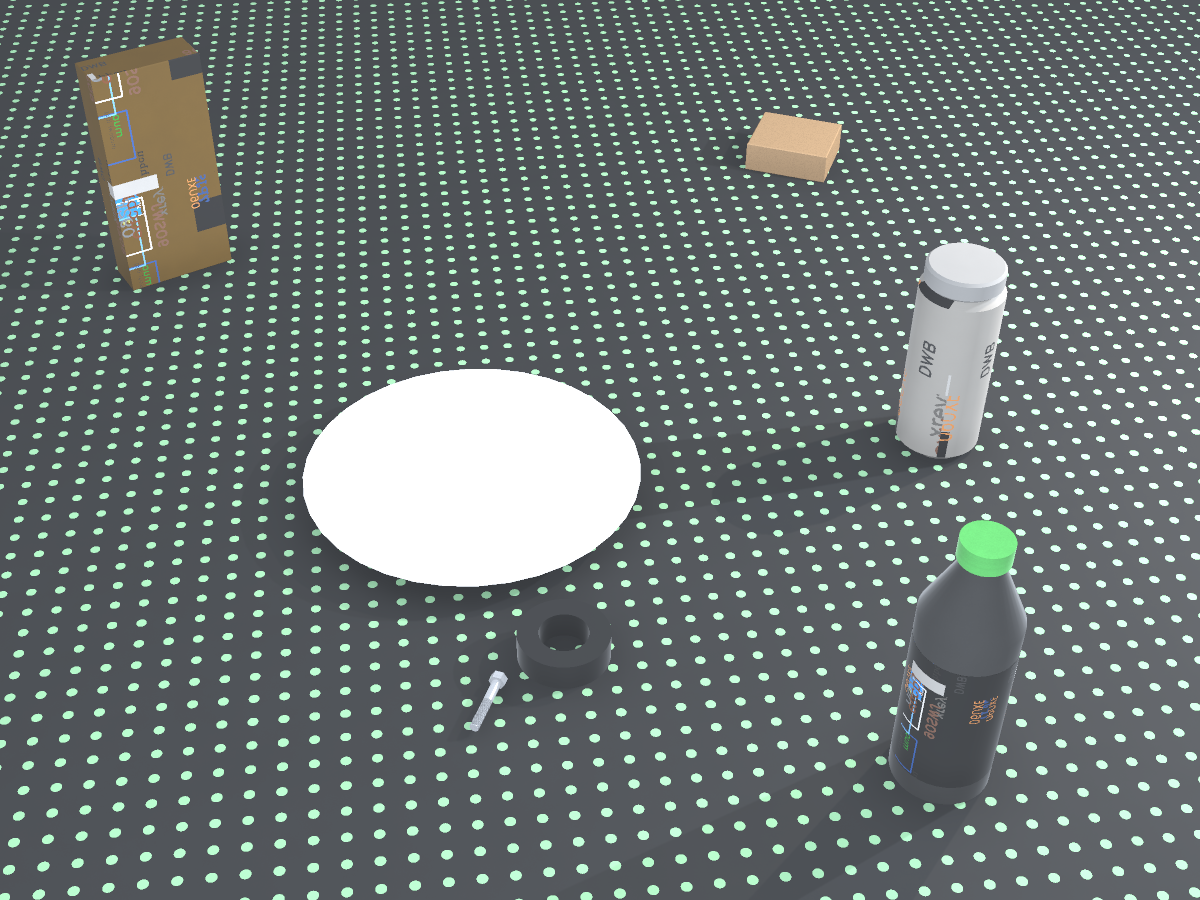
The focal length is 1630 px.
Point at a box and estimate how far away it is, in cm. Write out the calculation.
Location: (155, 160)
Edges: (134, 48), (182, 274)
Size in the image = √((182 − 134)² + (274 − 48)²) = 231 px
True size ≈ 19.3 cm
Distance from the camera = focal length × true size / size in the image = 1630 × 19.3 / 231 = 136.2 cm
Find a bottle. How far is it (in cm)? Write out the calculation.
Location: (959, 670)
Edges: (908, 651), (1015, 672)
Size in the image = √((1015 − 908)² + (672 − 651)²) = 109 px
True size ≈ 5.8 cm
Distance from the camera = focal length × true size / size in the image = 1630 × 5.8 / 109 = 86.7 cm
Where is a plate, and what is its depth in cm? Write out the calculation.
Location: (471, 477)
Edges: (303, 477), (640, 477)
Size in the image = 640 − 303 = 337 px
True size ≈ 23.5 cm
Distance from the camera = focal length × true size / size in the image = 1630 × 23.5 / 337 = 113.7 cm
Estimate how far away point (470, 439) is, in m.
1.191
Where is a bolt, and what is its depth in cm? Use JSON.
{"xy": [488, 699], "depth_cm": 99.3}
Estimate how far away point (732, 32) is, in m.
1.735
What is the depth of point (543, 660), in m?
1.002
